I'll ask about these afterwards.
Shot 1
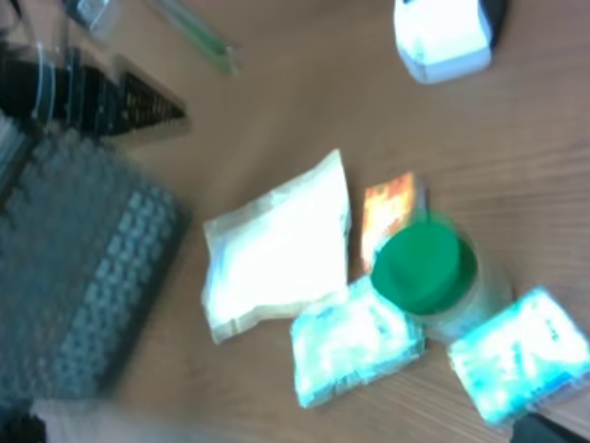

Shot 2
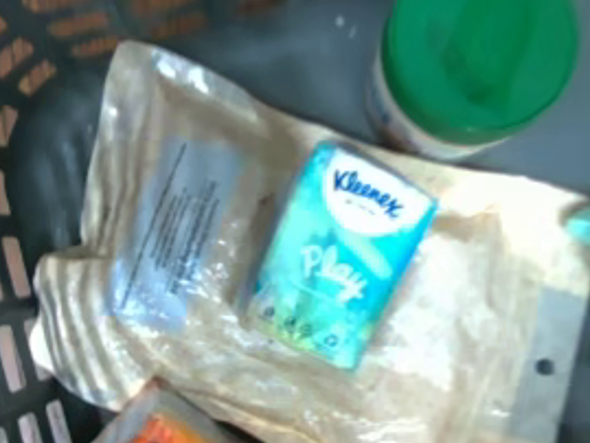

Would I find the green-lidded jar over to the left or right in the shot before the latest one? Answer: right
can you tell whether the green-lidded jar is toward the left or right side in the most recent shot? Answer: right
